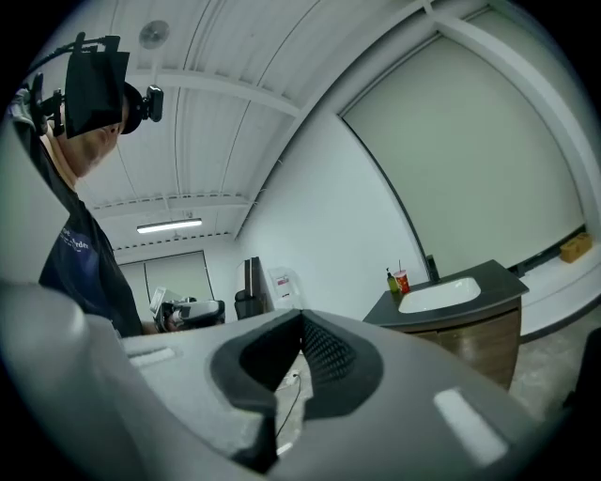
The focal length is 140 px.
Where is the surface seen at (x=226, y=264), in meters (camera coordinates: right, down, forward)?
(-2.084, 0.693, 3.638)

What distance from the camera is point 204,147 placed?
135.5 centimetres

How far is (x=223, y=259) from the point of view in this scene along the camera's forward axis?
11.945ft

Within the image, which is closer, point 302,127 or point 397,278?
point 397,278

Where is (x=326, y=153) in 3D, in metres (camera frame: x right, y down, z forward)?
(0.259, -0.895, 1.321)

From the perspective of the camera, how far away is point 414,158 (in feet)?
2.838

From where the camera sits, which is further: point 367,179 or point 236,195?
point 236,195

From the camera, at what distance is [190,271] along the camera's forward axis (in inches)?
122.47

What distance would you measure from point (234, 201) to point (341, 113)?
2237 mm

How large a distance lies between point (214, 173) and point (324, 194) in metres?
1.672

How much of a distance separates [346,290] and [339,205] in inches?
34.14

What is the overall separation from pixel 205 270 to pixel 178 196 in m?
2.226

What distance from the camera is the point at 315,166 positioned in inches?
57.40

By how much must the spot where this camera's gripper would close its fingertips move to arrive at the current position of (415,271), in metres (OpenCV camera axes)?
(0.841, 0.177, 0.748)

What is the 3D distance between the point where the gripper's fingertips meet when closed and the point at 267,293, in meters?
2.984

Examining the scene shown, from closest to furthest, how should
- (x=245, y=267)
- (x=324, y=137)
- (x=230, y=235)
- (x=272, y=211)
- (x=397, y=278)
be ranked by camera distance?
1. (x=397, y=278)
2. (x=324, y=137)
3. (x=272, y=211)
4. (x=245, y=267)
5. (x=230, y=235)

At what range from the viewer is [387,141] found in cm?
99.6

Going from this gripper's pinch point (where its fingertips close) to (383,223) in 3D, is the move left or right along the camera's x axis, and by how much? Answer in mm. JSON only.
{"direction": "right", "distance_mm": 654}

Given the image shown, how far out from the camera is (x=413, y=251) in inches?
33.66

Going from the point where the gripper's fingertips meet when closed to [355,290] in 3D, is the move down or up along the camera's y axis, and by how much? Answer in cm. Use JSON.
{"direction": "down", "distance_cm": 44.8}

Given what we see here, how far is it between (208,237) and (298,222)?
3169 millimetres

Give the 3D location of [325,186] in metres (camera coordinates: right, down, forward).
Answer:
(0.248, -0.552, 1.399)

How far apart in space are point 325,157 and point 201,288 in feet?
13.159

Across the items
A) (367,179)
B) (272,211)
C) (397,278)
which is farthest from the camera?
(272,211)

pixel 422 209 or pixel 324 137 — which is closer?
pixel 422 209

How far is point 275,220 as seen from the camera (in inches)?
86.73

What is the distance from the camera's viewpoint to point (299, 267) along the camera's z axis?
190.3 centimetres
